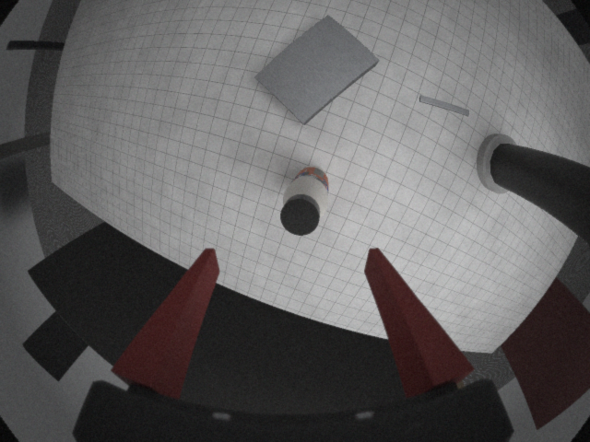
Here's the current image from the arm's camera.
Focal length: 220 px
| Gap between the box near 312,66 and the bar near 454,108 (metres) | 0.07 m |
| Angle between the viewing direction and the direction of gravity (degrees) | 24° |
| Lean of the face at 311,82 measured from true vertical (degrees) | 90° |
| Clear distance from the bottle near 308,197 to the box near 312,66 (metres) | 0.05 m |
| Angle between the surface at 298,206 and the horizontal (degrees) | 0° |
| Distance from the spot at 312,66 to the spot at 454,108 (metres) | 0.19 m |
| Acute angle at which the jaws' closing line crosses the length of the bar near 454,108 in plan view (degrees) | 3° |
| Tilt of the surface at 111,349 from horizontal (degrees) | 90° |
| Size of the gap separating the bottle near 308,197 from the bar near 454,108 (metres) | 0.16 m |
